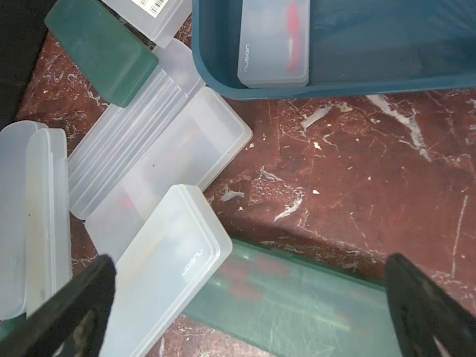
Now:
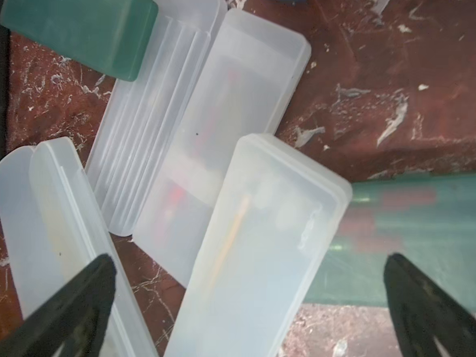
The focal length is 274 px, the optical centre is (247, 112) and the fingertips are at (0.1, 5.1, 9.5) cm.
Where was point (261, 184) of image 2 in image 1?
[176, 221]
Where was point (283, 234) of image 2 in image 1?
[178, 261]
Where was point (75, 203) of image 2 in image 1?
[52, 182]
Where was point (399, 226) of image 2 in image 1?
[261, 284]
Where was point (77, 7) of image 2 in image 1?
[101, 40]
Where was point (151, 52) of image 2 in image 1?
[143, 89]
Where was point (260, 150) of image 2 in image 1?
[181, 198]
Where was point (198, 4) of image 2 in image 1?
[187, 70]
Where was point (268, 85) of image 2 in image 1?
[213, 149]
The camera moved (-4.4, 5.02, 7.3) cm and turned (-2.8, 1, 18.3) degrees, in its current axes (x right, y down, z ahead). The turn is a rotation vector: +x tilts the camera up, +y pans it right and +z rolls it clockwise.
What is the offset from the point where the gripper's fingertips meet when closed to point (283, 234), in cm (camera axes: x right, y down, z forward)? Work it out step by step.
Match in image 1: (178, 261)
Lens distortion: small, but non-square pixels can throw off triangulation
Estimated depth: about 15.5 cm
Right of the camera: about 2.1 cm
Down from the camera: about 6.4 cm
From the fingertips = (right, down, depth) - fingertips = (2.1, 6.4, 15.5) - (0.1, 5.1, 9.5) = (2.0, 1.3, 6.0) cm
Between the fingers? no
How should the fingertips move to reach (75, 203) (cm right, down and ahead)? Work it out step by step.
Match in image 1: (52, 182)
Lens distortion: small
Without the rotation = (52, 182) rotated by (2.8, -1, -18.3) degrees = (78, 227)
Disparity in y = 227 - 203 = 24 px
Pixels from centre = 227 - 112 = 115 px
Depth = (focal length * move down - pixels from centre * move ahead) / disparity = (274 * 5.02 - 115 * 7.3) / 24 = (1375.48 - 839.5) / 24 = 535.98 / 24 = 22.3 cm
Right of the camera: about -14.1 cm
Down from the camera: about 6.9 cm
From the fingertips = (right, down, depth) - fingertips = (-14.1, 6.9, 22.3) - (0.1, 5.1, 9.5) = (-14.2, 1.8, 12.8) cm
Between the fingers? no
